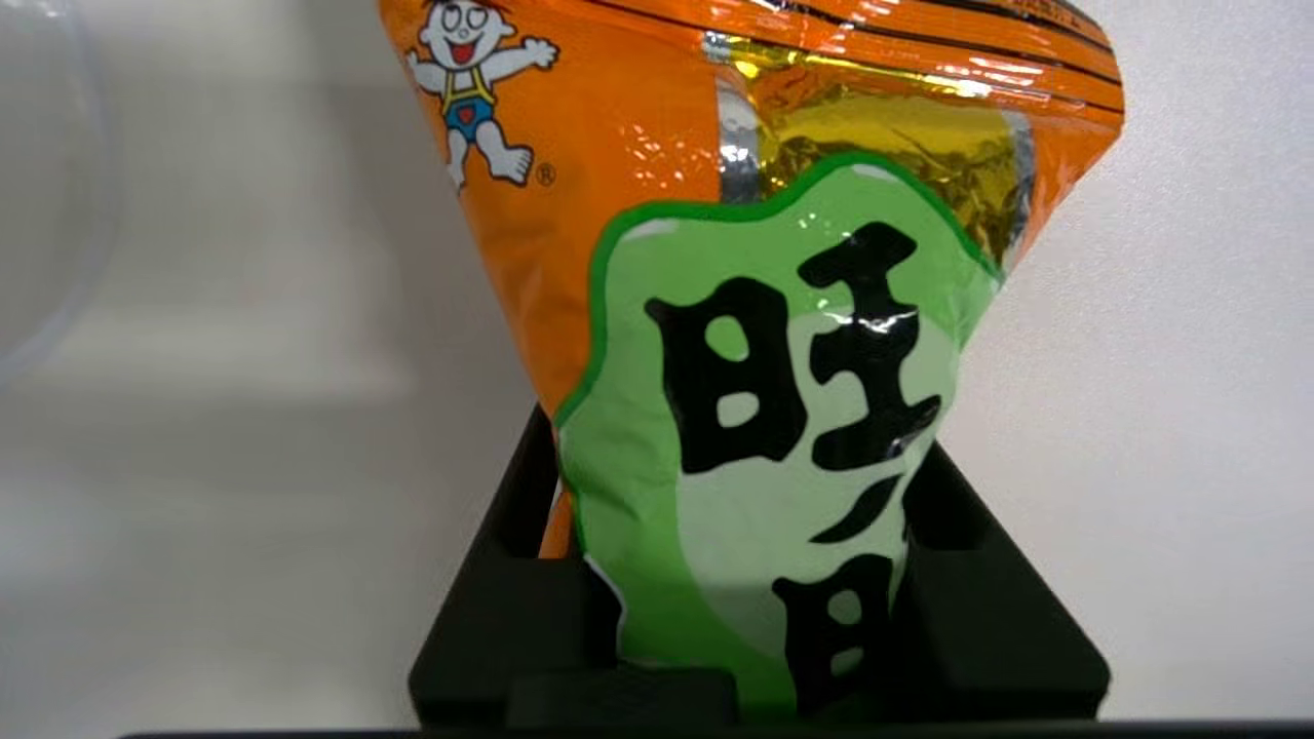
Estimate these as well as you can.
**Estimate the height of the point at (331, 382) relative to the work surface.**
It's 0.0 cm up.

